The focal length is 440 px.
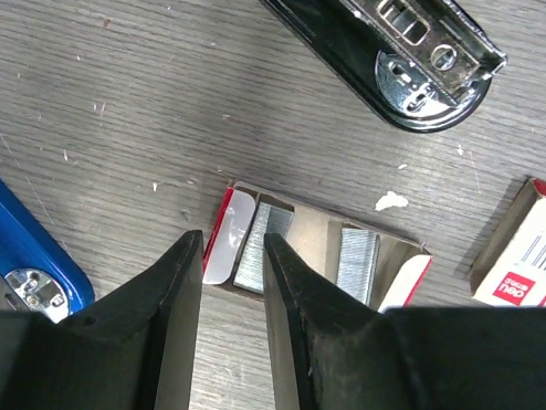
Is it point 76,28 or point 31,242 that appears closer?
point 76,28

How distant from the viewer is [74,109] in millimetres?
147

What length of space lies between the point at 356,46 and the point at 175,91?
6.0cm

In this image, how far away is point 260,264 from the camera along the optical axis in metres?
0.163

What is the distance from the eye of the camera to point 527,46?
5.29 inches

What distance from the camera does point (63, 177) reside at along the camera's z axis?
0.509ft

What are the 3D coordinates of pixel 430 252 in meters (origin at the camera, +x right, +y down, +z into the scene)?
(0.055, 0.017, 0.158)

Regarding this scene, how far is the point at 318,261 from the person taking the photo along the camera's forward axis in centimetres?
16.1

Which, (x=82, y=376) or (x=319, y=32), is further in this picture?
(x=319, y=32)

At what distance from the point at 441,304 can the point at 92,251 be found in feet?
0.437

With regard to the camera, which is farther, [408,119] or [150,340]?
[408,119]

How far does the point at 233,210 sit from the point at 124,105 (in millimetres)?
53

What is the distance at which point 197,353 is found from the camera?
17.8 centimetres

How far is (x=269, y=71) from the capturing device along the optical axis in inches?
5.50

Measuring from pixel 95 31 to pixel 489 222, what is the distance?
0.148 metres

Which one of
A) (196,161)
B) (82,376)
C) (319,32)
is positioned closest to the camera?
(82,376)

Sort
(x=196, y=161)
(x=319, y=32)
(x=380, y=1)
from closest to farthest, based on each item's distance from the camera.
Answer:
(x=380, y=1) → (x=319, y=32) → (x=196, y=161)

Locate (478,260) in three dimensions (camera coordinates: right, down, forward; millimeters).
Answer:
(71, 19, 156)

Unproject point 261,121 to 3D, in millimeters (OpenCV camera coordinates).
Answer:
(-4, -28, 145)

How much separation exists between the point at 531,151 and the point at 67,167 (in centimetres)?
15.9

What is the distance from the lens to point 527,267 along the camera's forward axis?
146mm

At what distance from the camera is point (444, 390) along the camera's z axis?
3.2 centimetres

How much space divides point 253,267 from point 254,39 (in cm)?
8.1
